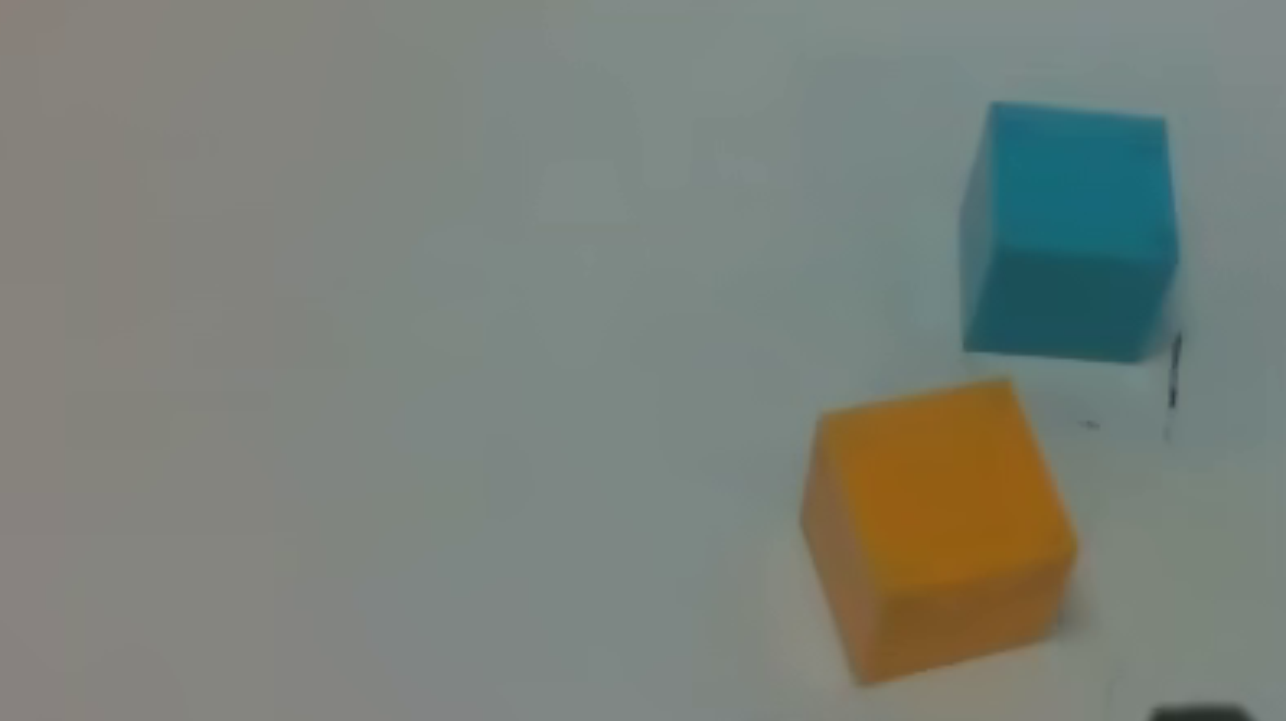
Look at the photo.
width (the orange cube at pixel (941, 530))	2.0 in.
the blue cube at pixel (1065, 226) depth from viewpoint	16.3 in.
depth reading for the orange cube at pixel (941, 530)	14.5 in.
